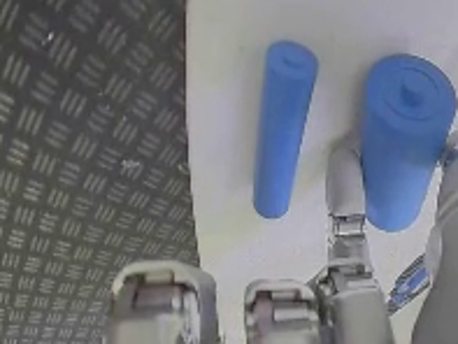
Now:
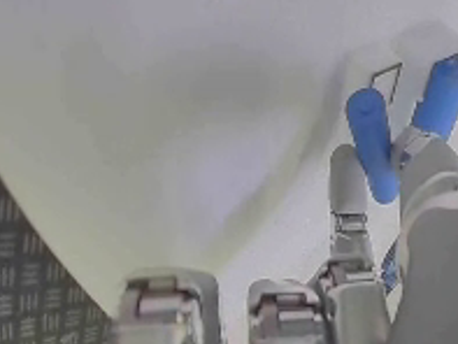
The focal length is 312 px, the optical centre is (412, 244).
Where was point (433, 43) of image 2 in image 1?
out of view
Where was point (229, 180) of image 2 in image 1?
[348, 96]
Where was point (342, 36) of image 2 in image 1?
out of view
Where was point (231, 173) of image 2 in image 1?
[353, 90]
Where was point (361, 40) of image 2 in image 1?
out of view
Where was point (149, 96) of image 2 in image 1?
out of view
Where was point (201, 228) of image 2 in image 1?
[306, 128]
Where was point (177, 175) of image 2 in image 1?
[319, 58]
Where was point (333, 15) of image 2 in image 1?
out of view
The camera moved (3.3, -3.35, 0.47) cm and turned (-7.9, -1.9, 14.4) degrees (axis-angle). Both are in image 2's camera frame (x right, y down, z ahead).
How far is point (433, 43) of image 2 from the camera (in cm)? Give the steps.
Same point in image 1: out of view, so can't triangulate
Estimated depth: about 14.1 cm
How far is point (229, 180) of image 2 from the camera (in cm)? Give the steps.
Same point in image 1: (348, 96)
Lens distortion: too large to triangulate
Estimated depth: about 9.9 cm
